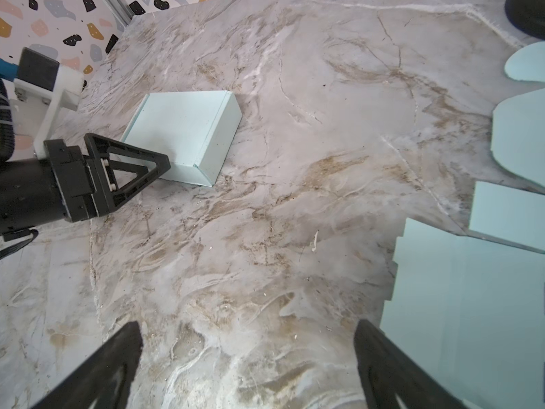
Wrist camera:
**What distance separates the spot at pixel column 189, row 164 from the camera? Answer in a sentence.**
Seen from the camera, the spot at pixel column 189, row 164 lies at a depth of 24.6 centimetres.

**How far is the spot at pixel column 432, row 219 away from the spot at pixel column 161, row 153? Answer in a sentence.**
Going straight from the spot at pixel column 432, row 219 to the spot at pixel column 161, row 153 covers 25.9 centimetres.

**The spot at pixel column 159, row 72 is how far from the camera? Answer in a sentence.**
The camera sees the spot at pixel column 159, row 72 at a depth of 41.6 centimetres.

**how far away is the spot at pixel column 178, row 385 from the camera in this shot
Answer in a sentence.**
From the lens, the spot at pixel column 178, row 385 is about 20.1 centimetres away.

**is the spot at pixel column 432, row 219 further away than 10 centimetres from cam
Answer yes or no.**
yes

